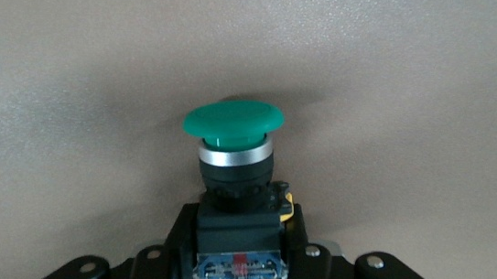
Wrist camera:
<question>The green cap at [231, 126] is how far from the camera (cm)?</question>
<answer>12.9 cm</answer>
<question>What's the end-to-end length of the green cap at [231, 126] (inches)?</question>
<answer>1.5 in</answer>
